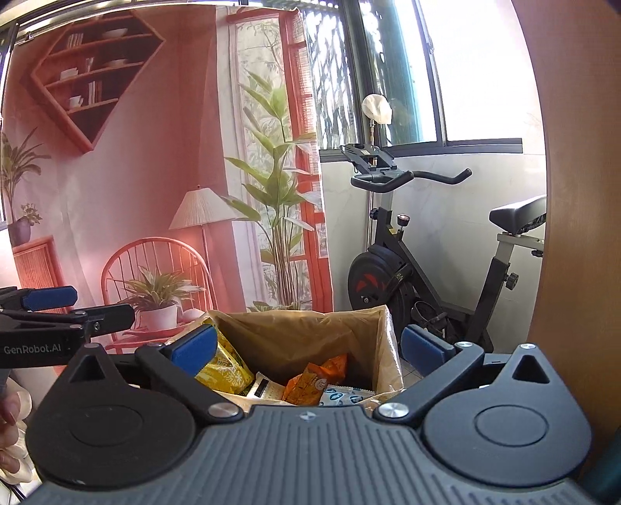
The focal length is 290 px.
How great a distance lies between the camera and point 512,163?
2.763 feet

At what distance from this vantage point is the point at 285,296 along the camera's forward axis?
1.123 metres

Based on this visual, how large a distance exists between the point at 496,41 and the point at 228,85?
1123mm

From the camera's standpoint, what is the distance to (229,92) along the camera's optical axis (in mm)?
859

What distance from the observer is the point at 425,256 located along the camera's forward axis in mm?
1367

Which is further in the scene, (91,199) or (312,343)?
(91,199)

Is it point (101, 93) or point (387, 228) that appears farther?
point (387, 228)

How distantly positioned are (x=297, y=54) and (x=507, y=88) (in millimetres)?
882

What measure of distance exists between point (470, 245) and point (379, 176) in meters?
0.509

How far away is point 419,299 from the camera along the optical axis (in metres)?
1.148

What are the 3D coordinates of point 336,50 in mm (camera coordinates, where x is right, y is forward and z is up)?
(180, 1521, 1320)

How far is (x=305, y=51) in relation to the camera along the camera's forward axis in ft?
3.132

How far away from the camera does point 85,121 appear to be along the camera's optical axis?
636 millimetres

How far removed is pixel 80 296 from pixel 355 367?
2.910 feet

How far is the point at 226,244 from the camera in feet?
3.172

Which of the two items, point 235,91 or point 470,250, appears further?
point 470,250

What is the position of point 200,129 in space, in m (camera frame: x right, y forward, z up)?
(-0.355, 0.842, 0.415)

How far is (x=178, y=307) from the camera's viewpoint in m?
0.912

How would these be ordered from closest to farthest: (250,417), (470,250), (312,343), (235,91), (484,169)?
(250,417) → (312,343) → (235,91) → (484,169) → (470,250)

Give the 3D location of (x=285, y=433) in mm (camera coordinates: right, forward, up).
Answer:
(-5, 49, -35)

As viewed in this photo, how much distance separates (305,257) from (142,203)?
638 millimetres

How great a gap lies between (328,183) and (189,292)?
0.894 meters

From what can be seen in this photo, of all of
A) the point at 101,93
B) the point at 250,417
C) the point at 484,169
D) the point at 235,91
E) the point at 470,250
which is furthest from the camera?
the point at 470,250
